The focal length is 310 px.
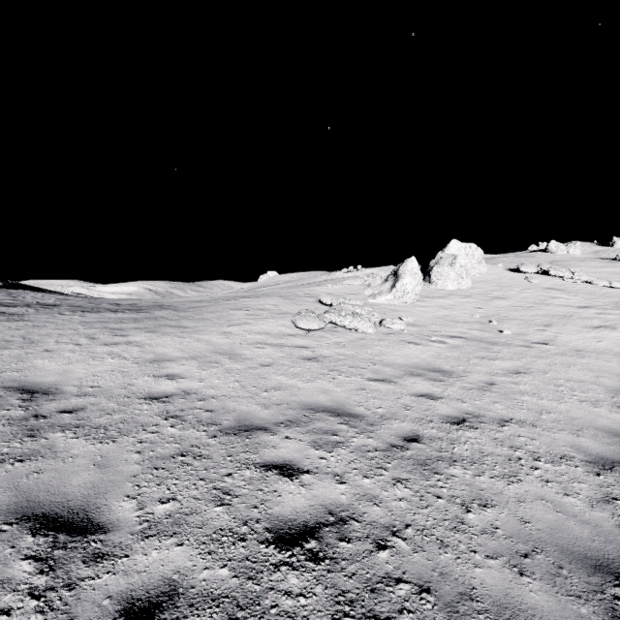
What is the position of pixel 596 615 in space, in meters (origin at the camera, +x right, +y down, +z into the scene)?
(2.42, 2.58, 2.62)

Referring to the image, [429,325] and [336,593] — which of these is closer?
[336,593]

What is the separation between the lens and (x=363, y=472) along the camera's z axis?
4277 mm

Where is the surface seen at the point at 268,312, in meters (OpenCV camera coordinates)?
(-1.86, 0.11, 14.04)

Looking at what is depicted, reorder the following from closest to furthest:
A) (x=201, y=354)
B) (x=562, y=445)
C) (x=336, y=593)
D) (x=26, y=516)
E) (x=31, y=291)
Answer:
(x=336, y=593) < (x=26, y=516) < (x=562, y=445) < (x=201, y=354) < (x=31, y=291)

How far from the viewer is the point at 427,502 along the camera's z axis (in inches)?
151

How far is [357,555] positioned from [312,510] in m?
0.68

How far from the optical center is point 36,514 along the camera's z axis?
10.3 feet

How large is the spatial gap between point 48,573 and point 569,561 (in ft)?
16.0

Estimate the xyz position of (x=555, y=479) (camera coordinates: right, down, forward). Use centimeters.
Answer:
(357, 246, 450)

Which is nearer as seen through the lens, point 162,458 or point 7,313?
point 162,458

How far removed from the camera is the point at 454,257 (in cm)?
1862

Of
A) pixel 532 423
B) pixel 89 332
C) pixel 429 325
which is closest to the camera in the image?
pixel 532 423

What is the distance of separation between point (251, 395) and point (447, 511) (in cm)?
402

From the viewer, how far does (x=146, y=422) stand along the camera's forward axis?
5.12m

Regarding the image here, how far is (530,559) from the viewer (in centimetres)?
314

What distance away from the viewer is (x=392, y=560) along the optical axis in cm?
301

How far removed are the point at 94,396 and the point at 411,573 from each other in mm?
6012

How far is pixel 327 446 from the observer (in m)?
4.82

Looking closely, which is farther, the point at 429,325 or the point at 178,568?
the point at 429,325

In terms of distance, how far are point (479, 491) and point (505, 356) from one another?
7.35m

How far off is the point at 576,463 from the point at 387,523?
12.1 ft

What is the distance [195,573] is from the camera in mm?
2709
